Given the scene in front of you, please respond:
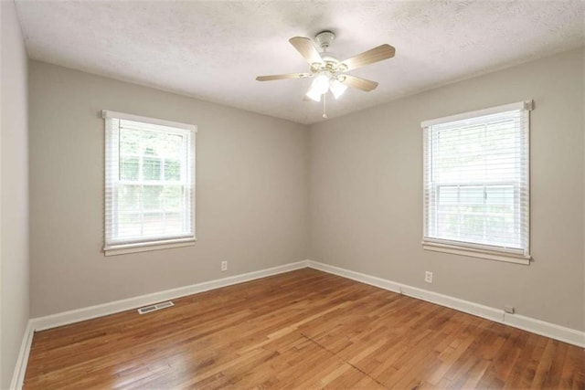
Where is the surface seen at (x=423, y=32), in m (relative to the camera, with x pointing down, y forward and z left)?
(-1.25, 2.20, -1.01)

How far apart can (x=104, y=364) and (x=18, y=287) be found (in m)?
0.82

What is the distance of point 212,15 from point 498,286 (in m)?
3.52

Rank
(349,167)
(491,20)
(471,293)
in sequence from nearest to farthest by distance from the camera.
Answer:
(491,20) → (471,293) → (349,167)

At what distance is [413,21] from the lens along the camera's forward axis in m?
2.06

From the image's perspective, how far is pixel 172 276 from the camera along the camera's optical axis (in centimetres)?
348

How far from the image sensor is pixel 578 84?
2438mm

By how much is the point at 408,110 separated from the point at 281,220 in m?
2.45

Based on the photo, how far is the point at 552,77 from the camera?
2.56 meters

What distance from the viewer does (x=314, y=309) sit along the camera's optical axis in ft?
10.4

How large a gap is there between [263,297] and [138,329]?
1.38m

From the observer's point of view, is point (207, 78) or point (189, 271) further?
point (189, 271)

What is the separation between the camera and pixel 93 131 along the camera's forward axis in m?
2.94

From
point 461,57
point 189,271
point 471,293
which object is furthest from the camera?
point 189,271

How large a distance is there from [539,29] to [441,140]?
1317mm

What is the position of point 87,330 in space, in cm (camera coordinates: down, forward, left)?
(126, 266, 191)

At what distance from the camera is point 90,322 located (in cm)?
281

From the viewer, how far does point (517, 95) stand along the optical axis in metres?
2.74

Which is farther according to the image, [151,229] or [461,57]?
[151,229]

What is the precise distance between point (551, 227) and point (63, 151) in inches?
182

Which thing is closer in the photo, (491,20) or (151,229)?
(491,20)

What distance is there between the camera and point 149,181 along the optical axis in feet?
10.8

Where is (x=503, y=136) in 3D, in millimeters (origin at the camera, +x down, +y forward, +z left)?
(-580, 2830, -2089)
